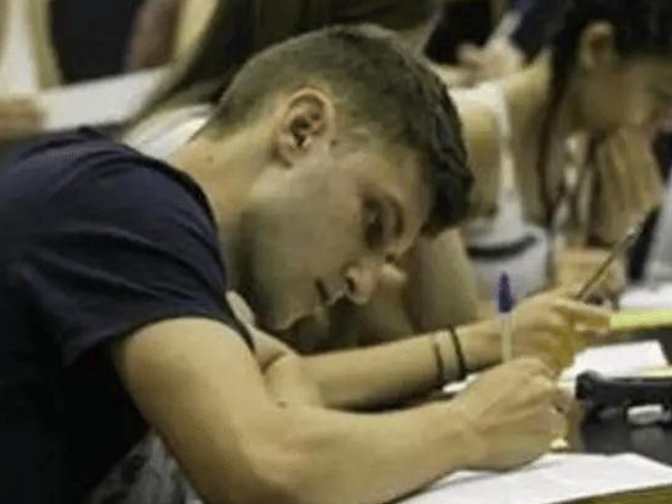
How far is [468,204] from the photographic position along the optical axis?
4.43m

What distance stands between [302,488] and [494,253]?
2.99m

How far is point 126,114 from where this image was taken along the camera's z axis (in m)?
7.41

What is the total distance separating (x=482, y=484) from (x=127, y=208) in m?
0.48

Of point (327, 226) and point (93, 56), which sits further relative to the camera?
point (93, 56)

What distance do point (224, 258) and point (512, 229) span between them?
283 cm

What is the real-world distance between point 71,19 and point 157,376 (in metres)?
6.40

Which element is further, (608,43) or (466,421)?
(608,43)

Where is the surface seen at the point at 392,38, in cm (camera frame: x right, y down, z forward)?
(5, -18, 443)

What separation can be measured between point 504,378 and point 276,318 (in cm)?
19

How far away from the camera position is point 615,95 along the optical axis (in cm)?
705

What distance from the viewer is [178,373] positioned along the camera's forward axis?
3.87 m

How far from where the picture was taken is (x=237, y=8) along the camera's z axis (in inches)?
225

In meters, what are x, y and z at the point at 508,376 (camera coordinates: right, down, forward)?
(0.14, 0.10, 4.40)

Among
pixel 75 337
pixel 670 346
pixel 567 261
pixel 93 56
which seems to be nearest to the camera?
pixel 75 337

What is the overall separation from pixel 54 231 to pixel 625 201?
312 centimetres

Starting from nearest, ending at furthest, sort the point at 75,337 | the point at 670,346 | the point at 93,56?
the point at 75,337 < the point at 670,346 < the point at 93,56

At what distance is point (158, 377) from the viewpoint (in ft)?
12.7

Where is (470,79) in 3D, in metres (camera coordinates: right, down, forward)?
(0.19, -0.25, 7.71)

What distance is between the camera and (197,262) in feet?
12.9

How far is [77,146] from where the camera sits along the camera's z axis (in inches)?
162

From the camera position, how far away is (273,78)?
4.31 metres

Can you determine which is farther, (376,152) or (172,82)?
(172,82)
